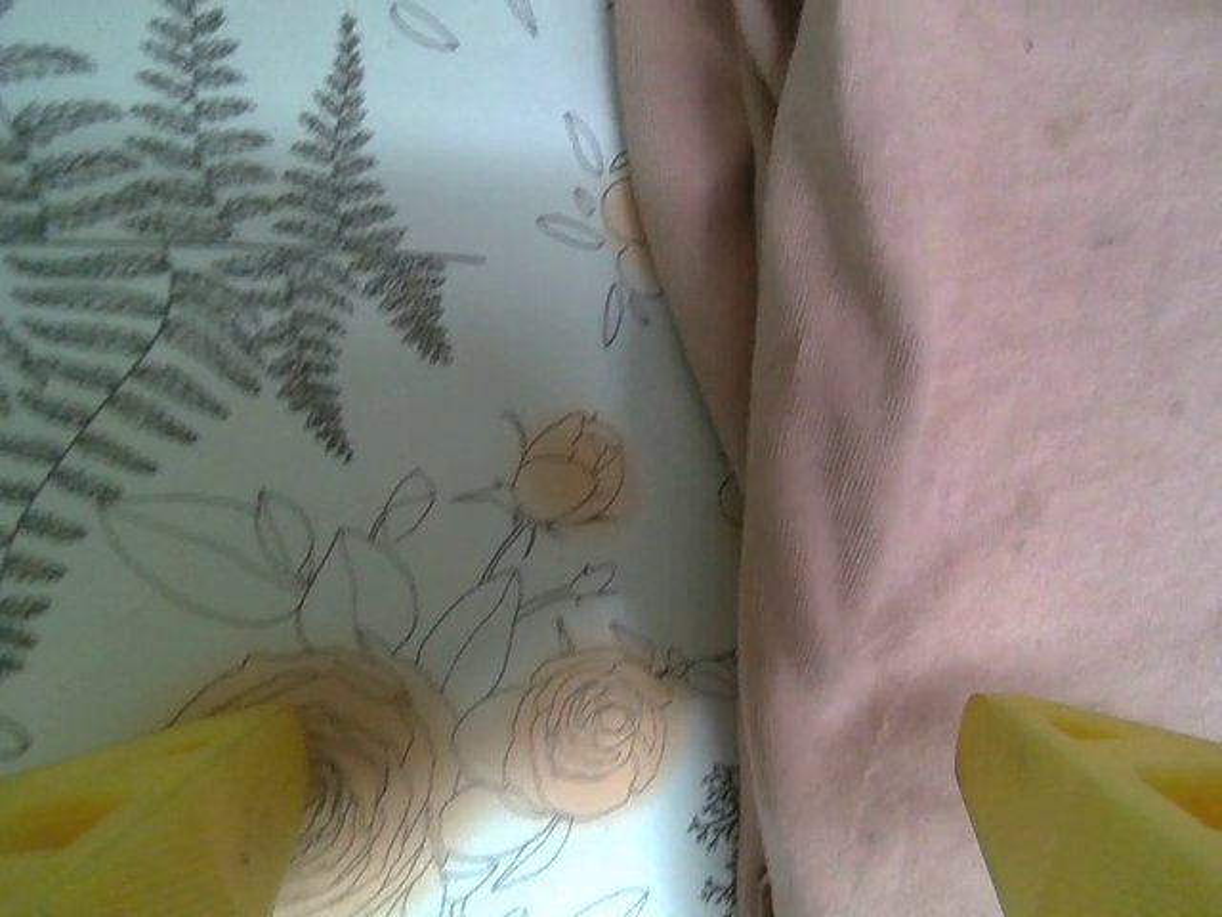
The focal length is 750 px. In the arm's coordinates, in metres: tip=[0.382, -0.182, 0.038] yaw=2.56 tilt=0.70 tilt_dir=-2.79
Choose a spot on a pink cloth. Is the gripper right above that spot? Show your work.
Pink cloth: pixel (936, 214)
Going straight down, the gripper lands at: (568, 699)
Offset right in the picture ≈ 0.047 m
Offset up in the picture ≈ 0.072 m
Picture right, in the arm's axes = (cos(yaw), sin(yaw)) = (cos(2.56), sin(2.56)) = (-0.836, 0.549)
Picture up, in the arm's axes = (-sin(yaw), cos(yaw)) = (-0.549, -0.836)
Move = offset right × picture right + offset up × picture up = 0.047 × (-0.836, 0.549) + 0.072 × (-0.549, -0.836) = (-0.079, -0.034) m
New position = tip + move = (0.382, -0.182) + (-0.079, -0.034) = (0.303, -0.216) m
Distance to move = √((-0.079)² + (-0.034)²) = 0.086 m
Lined up (within 0.02 m)? 0.086 ≥ 0.02, so no
